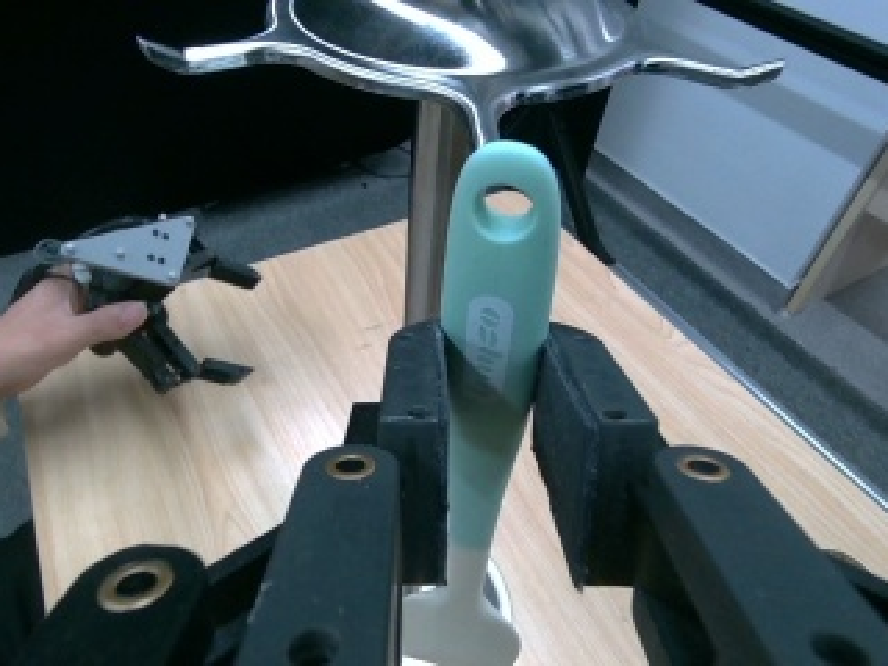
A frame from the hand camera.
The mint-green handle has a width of 1.5 cm.
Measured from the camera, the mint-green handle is 8.9 cm away.
